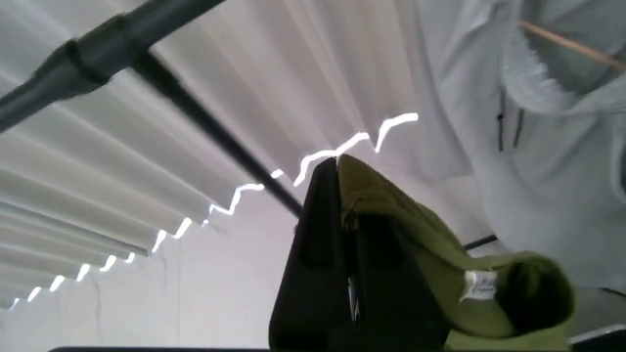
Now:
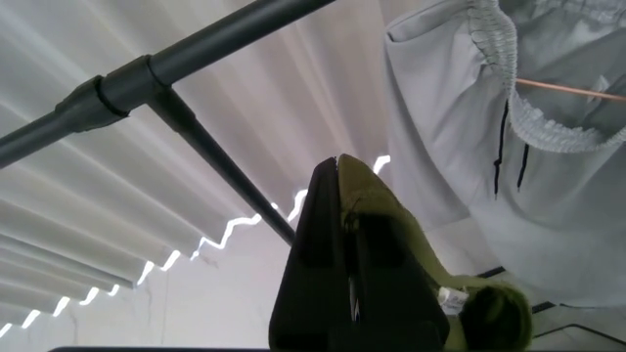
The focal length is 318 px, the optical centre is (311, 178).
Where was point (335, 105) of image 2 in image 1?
[338, 65]
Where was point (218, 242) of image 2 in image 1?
[227, 208]
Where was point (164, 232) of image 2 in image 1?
[173, 200]
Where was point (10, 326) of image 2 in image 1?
[39, 289]
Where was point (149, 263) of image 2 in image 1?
[161, 232]
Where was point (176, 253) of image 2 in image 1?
[187, 221]
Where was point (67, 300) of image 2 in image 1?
[87, 267]
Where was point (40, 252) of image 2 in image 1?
[56, 223]
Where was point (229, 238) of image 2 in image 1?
[237, 204]
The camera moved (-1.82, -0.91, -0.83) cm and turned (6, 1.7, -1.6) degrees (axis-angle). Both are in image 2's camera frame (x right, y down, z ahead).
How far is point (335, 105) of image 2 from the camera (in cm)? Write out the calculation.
Match in image 1: (338, 65)
Lens distortion: small
With the camera's turn undone = (338, 65) rotated by (-6, -1.7, 1.6) degrees = (330, 102)
Shift in x = 330 - 335 = -5 px, too small to triangulate
Depth by eye: about 115.8 cm
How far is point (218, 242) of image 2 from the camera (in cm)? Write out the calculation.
Match in image 1: (227, 208)
Lens distortion: small
With the camera's turn undone = (227, 208) rotated by (-6, -1.7, 1.6) degrees = (214, 240)
Shift in x = 214 - 218 = -4 px, too small to triangulate
Depth by eye: about 154.6 cm
